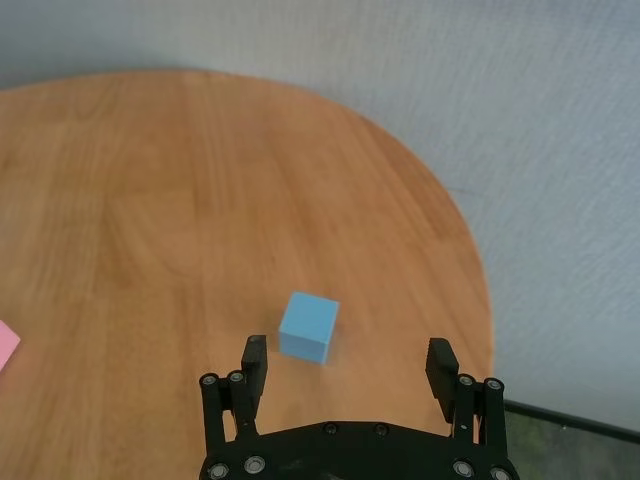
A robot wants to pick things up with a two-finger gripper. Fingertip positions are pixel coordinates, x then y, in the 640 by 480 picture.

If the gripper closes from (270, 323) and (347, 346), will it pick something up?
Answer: Yes

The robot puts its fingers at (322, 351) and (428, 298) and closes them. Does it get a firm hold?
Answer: No

